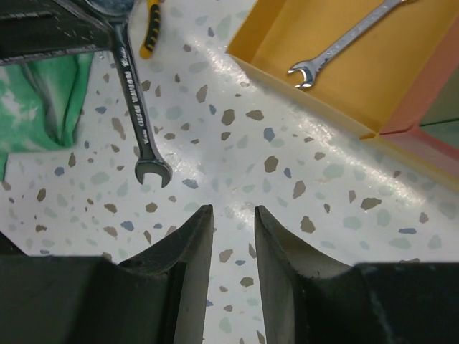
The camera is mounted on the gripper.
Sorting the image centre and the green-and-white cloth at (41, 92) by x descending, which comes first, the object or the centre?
the centre
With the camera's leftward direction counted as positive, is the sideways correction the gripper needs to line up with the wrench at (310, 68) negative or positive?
negative
